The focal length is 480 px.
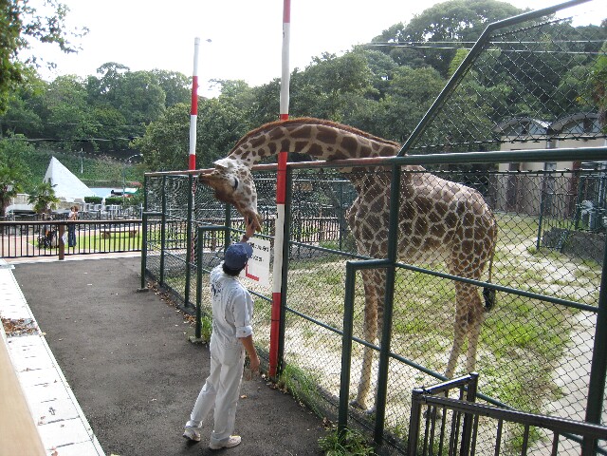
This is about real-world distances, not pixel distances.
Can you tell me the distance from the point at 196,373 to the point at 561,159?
423 centimetres

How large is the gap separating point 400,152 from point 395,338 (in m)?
3.10

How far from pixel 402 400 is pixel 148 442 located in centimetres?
230

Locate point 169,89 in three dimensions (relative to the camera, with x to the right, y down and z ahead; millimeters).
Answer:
(-22151, -22777, 79875)

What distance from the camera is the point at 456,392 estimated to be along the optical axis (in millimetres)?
4621

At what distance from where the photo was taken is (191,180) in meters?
7.52

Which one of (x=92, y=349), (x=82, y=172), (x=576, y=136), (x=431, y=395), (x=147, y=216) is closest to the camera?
(x=431, y=395)

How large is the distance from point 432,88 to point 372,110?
3.23m

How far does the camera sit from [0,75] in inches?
352

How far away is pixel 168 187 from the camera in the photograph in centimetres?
886

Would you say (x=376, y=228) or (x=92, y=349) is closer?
(x=376, y=228)

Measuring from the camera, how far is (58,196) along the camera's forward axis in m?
32.4

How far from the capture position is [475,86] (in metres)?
4.09

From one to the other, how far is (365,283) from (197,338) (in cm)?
282

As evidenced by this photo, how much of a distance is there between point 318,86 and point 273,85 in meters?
1.98

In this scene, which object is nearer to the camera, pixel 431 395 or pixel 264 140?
pixel 431 395

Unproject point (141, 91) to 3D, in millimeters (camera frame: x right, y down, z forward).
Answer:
(-23767, -20003, 71125)

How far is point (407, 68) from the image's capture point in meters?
26.6

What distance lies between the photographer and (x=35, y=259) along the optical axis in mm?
11602

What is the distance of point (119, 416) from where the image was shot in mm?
4355

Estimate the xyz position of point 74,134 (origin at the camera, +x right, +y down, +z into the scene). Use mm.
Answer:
(-30010, -12240, 63406)

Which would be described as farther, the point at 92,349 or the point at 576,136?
the point at 92,349

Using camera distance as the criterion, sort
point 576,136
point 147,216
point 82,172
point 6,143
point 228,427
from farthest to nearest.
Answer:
point 82,172
point 6,143
point 147,216
point 228,427
point 576,136
